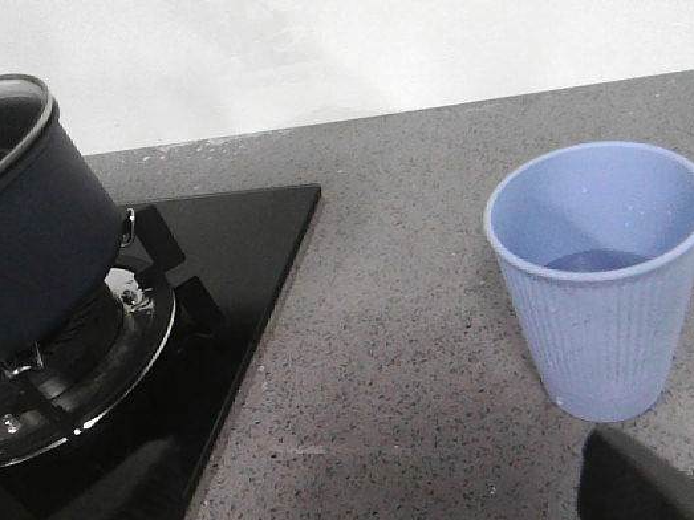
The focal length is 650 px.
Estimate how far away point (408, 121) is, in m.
0.530
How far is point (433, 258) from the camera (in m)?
0.410
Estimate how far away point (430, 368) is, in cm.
34.7
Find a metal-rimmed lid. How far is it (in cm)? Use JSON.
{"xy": [3, 112], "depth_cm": 36.6}
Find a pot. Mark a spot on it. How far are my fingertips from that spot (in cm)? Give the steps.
Where the fingertips would meet: pixel (388, 481), depth: about 11.7 cm
Pot: pixel (39, 226), depth: about 32.3 cm
Ahead = object depth - fingertip depth = 32.3 - 11.7 = 20.6 cm
Right of the fingertips: about -17.1 cm
Down from the fingertips: about -7.1 cm
Total distance = sqrt(ahead^2 + right^2 + down^2) = sqrt(20.6^2 + (-17.1)^2 + (-7.1)^2) = 27.7 cm
